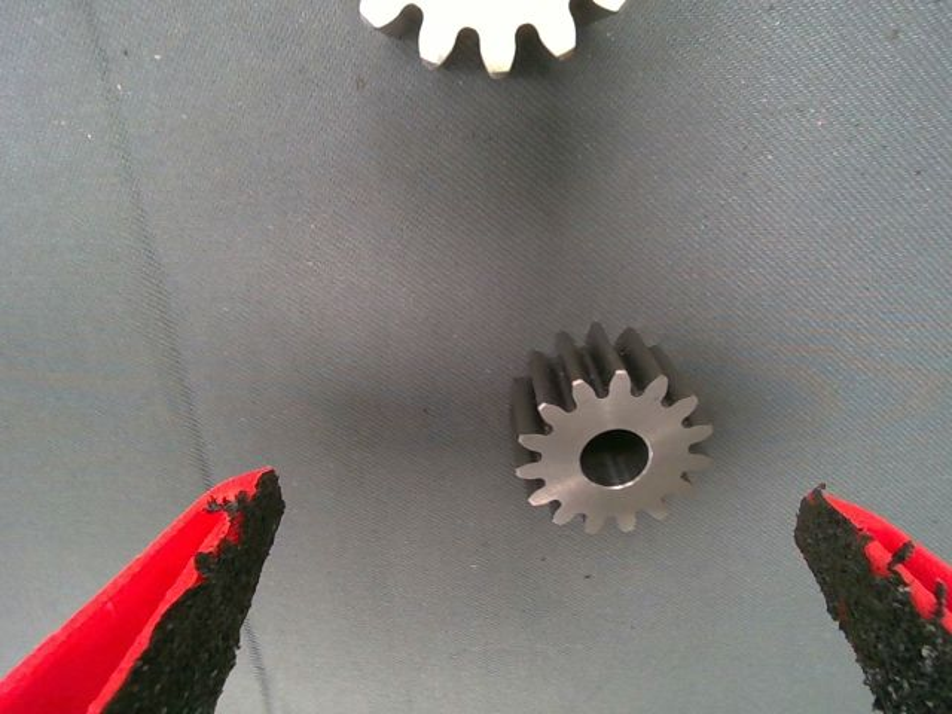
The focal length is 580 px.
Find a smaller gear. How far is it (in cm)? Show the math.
Location: (610, 451)
Edge pixels: (544, 354), (661, 517)
Size in the image = sqrt((661 - 544)^2 + (517 - 354)^2) = 201 px
Physical size: about 4.5 cm
Distance from the camera = focal length * physical size / size in the image = 580 * 4.5 / 201 = 13.0 cm
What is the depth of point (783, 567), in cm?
17.4
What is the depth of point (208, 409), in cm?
14.3
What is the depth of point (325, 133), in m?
0.116
